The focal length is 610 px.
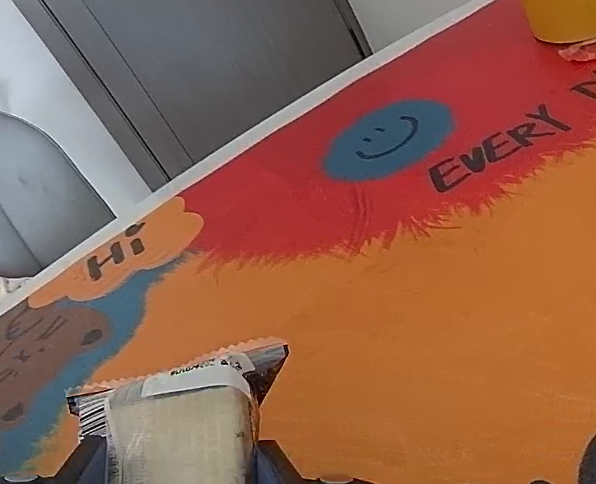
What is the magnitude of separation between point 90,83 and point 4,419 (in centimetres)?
157.4

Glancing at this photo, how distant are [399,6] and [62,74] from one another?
99.7cm

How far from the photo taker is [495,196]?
0.314 meters

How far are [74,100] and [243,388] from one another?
5.895ft

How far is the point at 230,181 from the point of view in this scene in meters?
0.461

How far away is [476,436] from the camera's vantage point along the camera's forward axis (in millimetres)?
216

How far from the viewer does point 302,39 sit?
1.923m

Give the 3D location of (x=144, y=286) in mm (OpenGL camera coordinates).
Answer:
(-102, -30, -400)

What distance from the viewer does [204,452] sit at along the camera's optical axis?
0.436 feet

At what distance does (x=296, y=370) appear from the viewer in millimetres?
281

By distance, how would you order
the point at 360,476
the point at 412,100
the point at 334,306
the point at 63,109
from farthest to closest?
the point at 63,109 → the point at 412,100 → the point at 334,306 → the point at 360,476

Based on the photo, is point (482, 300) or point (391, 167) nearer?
point (482, 300)

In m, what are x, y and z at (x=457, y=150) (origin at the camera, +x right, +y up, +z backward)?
(0.097, 0.056, -0.360)

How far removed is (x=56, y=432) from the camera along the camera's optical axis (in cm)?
32.1

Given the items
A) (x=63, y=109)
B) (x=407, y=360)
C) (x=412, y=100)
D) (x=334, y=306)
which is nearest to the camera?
(x=407, y=360)

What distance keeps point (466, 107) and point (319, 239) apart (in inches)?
5.53

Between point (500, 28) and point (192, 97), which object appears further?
point (192, 97)

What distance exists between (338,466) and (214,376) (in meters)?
0.108

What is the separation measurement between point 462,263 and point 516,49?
22.3cm

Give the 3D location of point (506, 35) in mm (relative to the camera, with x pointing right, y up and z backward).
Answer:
(169, 162, -447)

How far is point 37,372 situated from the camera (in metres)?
0.379

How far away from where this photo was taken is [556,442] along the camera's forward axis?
19.9cm

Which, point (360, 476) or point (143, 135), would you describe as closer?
point (360, 476)
